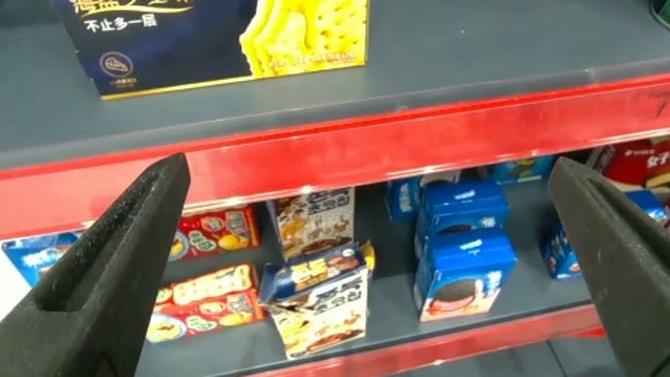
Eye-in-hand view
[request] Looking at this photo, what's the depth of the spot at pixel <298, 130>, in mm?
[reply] 263 millimeters.
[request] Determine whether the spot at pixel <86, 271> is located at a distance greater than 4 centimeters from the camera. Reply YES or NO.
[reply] YES
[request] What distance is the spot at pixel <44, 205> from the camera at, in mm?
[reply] Its depth is about 253 millimeters.
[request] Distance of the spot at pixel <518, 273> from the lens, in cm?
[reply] It's roughly 64.5 centimeters from the lens.
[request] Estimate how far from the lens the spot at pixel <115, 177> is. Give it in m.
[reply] About 0.253 meters from the camera.
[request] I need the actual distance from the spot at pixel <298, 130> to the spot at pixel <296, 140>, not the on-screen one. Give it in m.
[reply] I'd say 0.006 meters.
